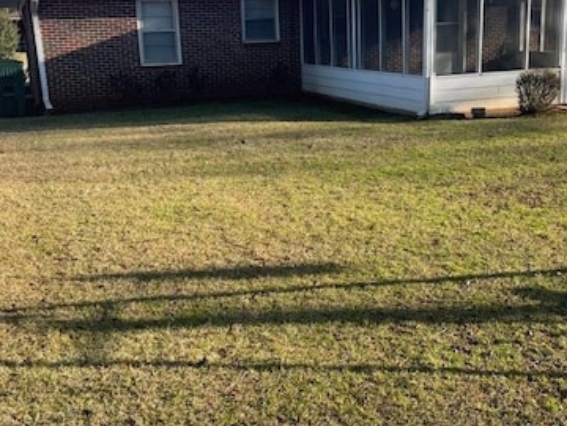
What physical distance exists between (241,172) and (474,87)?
219 inches

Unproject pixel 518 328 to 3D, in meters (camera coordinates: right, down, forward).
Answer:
(1.28, 0.63, 4.09)

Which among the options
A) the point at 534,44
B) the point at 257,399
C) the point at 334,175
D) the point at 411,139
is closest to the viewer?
the point at 257,399

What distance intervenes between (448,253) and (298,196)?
2.13m

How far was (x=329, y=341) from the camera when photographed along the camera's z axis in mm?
4018

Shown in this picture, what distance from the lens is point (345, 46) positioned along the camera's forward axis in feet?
47.2

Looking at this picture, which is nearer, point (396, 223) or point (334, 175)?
point (396, 223)

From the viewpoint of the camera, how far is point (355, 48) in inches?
552

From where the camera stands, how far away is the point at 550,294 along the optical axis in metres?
4.57

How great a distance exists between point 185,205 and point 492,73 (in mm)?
7271

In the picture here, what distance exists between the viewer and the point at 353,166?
8.59 metres

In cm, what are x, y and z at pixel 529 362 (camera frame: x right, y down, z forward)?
(121, 73, 370)

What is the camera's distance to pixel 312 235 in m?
5.91

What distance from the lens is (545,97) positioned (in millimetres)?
12153

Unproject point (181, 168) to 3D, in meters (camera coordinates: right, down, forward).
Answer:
(-1.18, -0.53, 8.81)

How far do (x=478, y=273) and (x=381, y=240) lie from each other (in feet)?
3.17

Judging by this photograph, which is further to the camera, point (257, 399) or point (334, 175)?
point (334, 175)

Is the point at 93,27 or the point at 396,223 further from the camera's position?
the point at 93,27

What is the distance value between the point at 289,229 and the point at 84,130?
726cm

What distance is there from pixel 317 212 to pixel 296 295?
6.60ft

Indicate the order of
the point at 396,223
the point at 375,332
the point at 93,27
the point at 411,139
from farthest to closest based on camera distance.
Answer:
1. the point at 93,27
2. the point at 411,139
3. the point at 396,223
4. the point at 375,332

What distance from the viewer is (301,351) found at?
3.91 metres

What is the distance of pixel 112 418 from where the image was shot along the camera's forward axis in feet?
10.9
